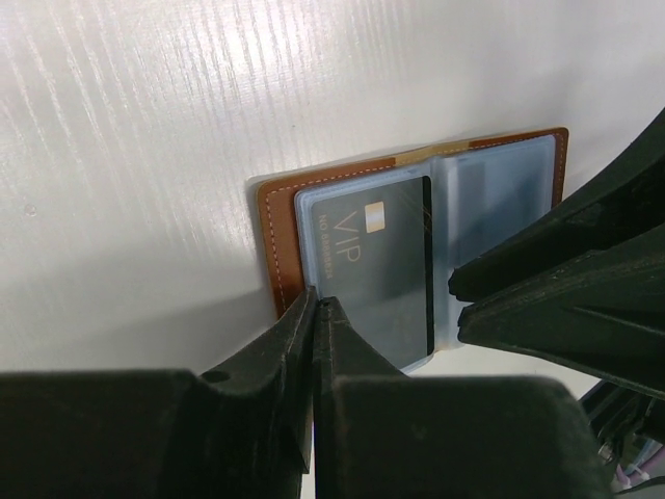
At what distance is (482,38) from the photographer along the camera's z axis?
0.570 feet

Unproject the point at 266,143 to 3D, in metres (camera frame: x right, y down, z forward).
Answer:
(-0.023, -0.037, 0.135)

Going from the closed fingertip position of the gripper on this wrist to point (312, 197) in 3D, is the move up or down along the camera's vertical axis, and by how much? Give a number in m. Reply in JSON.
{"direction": "up", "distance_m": 0.038}

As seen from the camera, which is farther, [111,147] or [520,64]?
[520,64]

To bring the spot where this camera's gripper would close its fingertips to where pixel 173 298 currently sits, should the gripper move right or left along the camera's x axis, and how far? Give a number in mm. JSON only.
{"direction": "left", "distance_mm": 47}

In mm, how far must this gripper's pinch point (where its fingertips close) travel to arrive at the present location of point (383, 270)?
32

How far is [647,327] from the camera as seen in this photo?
132 mm

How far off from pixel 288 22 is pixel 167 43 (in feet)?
0.127

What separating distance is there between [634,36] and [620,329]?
7.78 inches

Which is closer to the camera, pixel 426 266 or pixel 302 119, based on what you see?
pixel 302 119

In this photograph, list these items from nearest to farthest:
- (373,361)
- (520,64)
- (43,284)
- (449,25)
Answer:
1. (373,361)
2. (43,284)
3. (449,25)
4. (520,64)

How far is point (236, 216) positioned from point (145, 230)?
28 millimetres

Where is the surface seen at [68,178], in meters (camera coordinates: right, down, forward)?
(-0.072, -0.021, 0.108)

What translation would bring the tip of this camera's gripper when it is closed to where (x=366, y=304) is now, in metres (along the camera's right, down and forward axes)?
(0.019, 0.001, 0.015)

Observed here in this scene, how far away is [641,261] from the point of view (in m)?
0.118

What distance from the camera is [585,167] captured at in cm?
24.3

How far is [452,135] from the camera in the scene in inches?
7.05

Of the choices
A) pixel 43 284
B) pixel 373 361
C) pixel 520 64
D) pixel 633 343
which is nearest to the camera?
pixel 373 361

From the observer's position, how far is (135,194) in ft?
0.388

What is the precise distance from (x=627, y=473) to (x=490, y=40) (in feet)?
1.607

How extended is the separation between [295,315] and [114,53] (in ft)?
0.282

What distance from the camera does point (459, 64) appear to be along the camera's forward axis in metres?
0.171

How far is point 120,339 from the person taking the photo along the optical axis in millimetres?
127

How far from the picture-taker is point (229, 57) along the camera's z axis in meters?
0.122

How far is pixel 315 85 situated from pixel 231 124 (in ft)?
0.108

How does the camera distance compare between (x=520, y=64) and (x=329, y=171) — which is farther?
(x=520, y=64)

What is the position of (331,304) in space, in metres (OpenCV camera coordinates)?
(-0.001, 0.016, 0.133)
